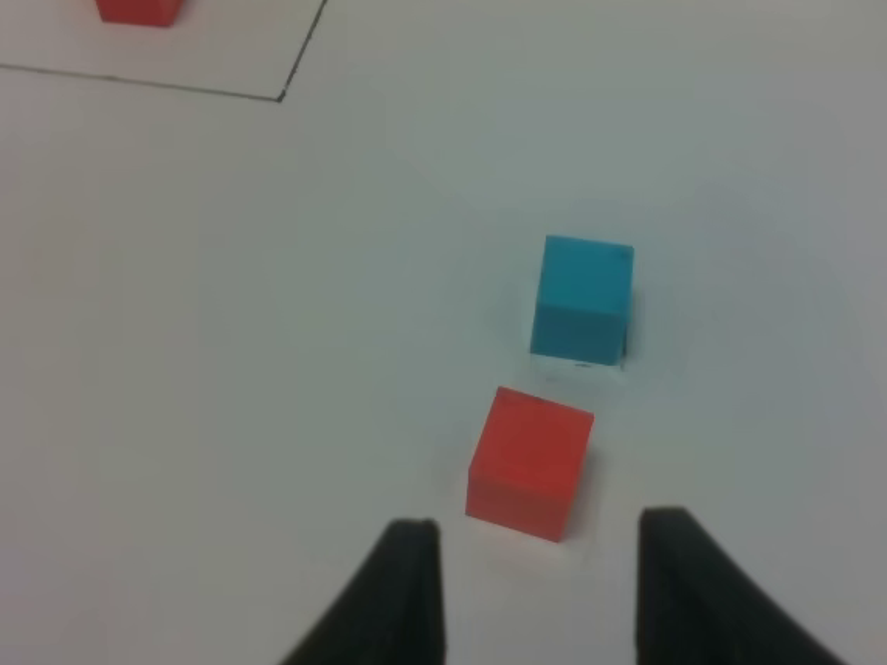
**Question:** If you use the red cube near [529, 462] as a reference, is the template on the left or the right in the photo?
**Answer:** left

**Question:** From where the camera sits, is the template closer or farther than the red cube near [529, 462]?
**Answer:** farther

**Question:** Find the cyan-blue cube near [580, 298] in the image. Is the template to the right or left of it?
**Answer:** left

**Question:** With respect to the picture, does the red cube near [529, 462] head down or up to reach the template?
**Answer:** up

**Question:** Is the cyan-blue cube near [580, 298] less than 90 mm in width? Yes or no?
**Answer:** Yes.

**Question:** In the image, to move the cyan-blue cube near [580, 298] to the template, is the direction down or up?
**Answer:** up

